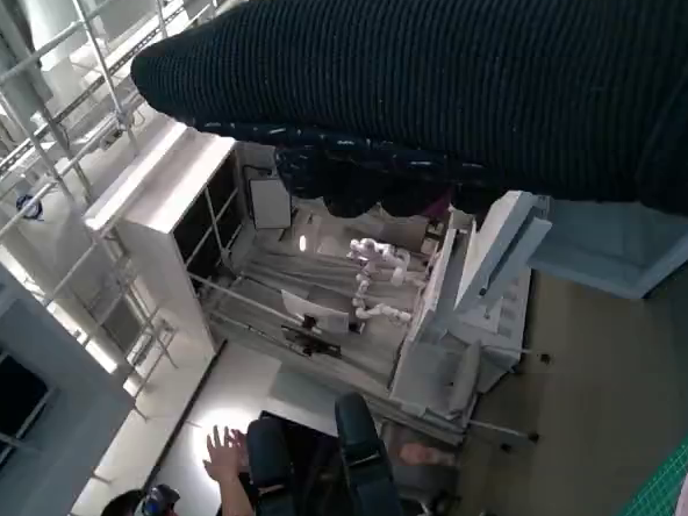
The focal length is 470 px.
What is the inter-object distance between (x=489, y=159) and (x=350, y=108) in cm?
2.3

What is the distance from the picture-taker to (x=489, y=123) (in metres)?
0.067

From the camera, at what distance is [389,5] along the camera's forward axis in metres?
0.070

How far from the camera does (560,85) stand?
0.203 ft

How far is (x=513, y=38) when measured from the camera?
0.063 m

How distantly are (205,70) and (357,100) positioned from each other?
0.093 ft

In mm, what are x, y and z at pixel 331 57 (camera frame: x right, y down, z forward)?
(-2, -31, 73)

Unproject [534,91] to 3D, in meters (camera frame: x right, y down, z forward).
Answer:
(0.026, -0.023, 0.063)

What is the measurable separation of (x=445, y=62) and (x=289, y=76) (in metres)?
0.025

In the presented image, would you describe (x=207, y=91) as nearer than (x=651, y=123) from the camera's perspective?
No

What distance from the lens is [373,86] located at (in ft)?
0.235

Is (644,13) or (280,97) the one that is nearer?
(644,13)

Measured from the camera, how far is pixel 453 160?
2.85 inches

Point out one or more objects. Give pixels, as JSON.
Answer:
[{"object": "person", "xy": [229, 472]}]

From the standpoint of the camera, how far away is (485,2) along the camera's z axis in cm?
6.5

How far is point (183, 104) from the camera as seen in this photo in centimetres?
8.6
